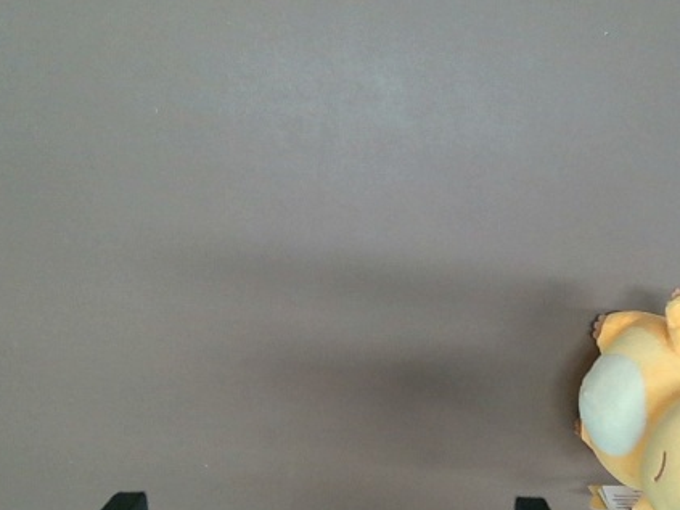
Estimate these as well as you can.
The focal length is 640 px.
How far does the spot at pixel (349, 259) lie from the point of view of this shot in inches?

Depth: 22.8 in.

Need depth of the spot at pixel (470, 53) from the camera. In inches, please.

About 21.4 in.

Range to the spot at pixel (340, 105) in inches?

Estimated at 21.9 in.

Need depth of the spot at pixel (187, 185) from the camera. In inches, please.

Looks like 22.7 in.

How much distance separates the camera from the spot at pixel (557, 287) in inches?

Maybe 22.4 in.

camera to the spot at pixel (479, 274) distance pls
In inches, please.

22.6 in or so.

